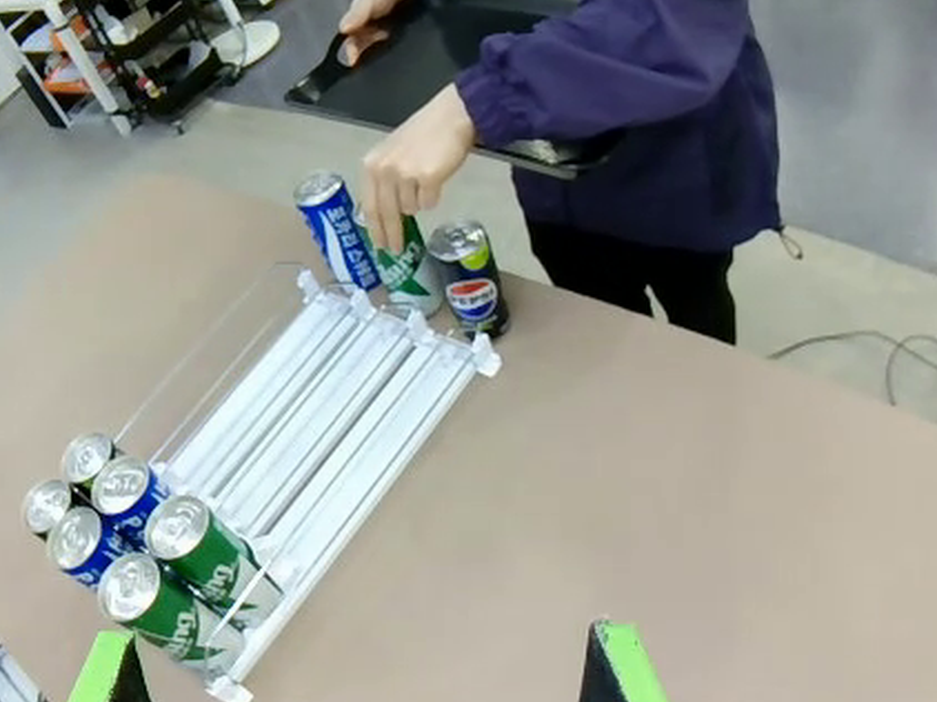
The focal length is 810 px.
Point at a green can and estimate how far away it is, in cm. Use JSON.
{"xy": [187, 538], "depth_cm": 54.8}
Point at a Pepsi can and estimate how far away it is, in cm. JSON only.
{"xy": [127, 492], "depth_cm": 59.1}
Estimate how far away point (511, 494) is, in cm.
64.8
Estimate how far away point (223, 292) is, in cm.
92.1
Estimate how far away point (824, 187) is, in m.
1.86
